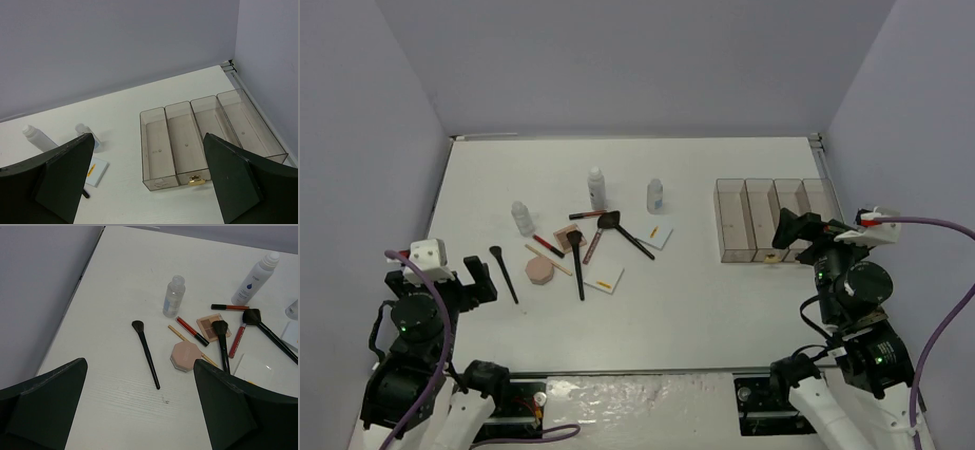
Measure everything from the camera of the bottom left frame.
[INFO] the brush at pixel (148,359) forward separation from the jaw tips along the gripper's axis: 14.9 centimeters
